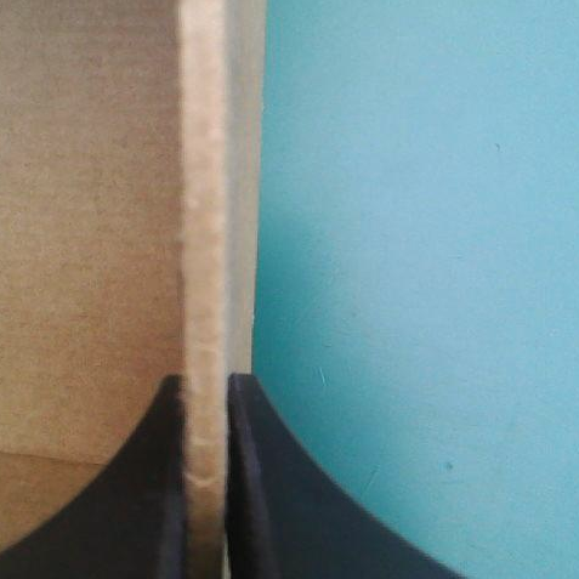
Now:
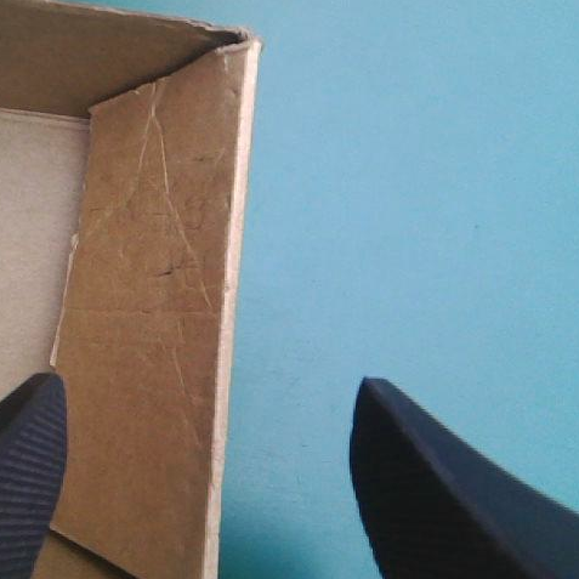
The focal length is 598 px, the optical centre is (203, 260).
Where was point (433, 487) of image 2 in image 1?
on the gripper
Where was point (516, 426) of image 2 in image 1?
[541, 328]
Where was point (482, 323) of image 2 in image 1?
[503, 232]
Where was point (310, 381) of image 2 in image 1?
[330, 289]
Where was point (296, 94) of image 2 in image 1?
[319, 46]
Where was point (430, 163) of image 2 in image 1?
[448, 89]
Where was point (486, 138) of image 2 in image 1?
[508, 59]
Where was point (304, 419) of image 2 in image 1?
[324, 320]
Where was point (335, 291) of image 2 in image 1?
[354, 212]
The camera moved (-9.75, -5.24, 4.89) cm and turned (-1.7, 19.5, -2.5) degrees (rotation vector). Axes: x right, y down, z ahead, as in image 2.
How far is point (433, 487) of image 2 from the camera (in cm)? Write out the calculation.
Match in image 1: it moves with the camera, so can't triangulate
Estimated depth: about 8.5 cm
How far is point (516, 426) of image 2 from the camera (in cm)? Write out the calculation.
Match in image 1: (541, 328)
Lens distortion: small
With the camera's turn undone = (541, 328) rotated by (1.7, -19.5, 2.5) degrees = (305, 312)
Parallax in x = 305 - 516 = -211 px
Pixels from centre = 305 - 203 = 102 px
Depth = (focal length * move right - pixels from centre * move ahead) / parallax = (598 * (-9.75) - 102 * 4.89) / (-211) = (-5830.5 - 498.78) / (-211) = -6329.28 / (-211) = 30.0 cm
